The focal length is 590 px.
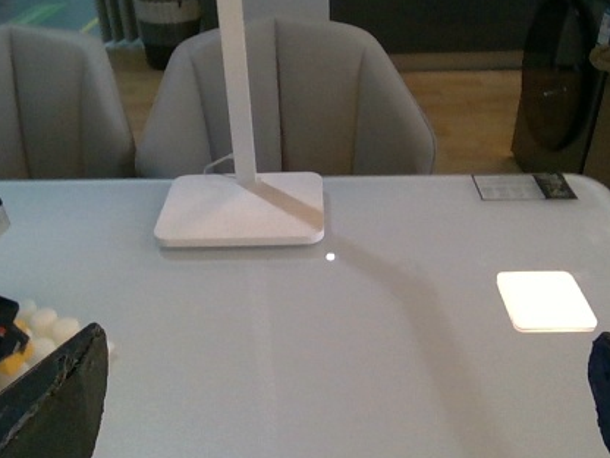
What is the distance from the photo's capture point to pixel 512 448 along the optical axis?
501 millimetres

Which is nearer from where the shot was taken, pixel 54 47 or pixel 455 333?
pixel 455 333

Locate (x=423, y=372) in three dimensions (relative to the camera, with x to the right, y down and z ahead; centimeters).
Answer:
(11.6, 14.0, 57.8)

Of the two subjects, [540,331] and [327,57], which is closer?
[540,331]

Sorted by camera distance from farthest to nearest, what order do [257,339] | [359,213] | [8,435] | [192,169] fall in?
[192,169] > [359,213] > [257,339] > [8,435]

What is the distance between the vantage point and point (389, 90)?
1.019 metres

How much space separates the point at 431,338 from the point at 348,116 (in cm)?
55.7

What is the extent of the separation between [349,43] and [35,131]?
59.6 centimetres

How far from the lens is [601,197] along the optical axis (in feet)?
2.776

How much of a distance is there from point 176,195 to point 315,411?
0.411 m

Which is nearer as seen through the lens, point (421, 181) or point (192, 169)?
point (421, 181)

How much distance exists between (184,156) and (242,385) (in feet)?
1.701

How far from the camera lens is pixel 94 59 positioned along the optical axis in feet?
3.355

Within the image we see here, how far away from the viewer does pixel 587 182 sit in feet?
2.893

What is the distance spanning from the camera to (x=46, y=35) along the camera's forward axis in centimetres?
103.1

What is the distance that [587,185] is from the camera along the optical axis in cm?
87.4

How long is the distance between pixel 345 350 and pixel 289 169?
580mm

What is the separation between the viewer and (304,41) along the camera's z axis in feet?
3.456

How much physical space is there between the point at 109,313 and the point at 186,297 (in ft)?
0.286

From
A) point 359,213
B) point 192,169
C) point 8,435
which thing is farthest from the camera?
point 192,169

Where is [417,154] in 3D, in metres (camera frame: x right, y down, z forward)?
(0.192, -0.127, 1.000)

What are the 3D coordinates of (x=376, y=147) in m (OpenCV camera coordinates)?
(0.127, -0.146, 1.048)

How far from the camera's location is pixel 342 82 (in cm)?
105.3
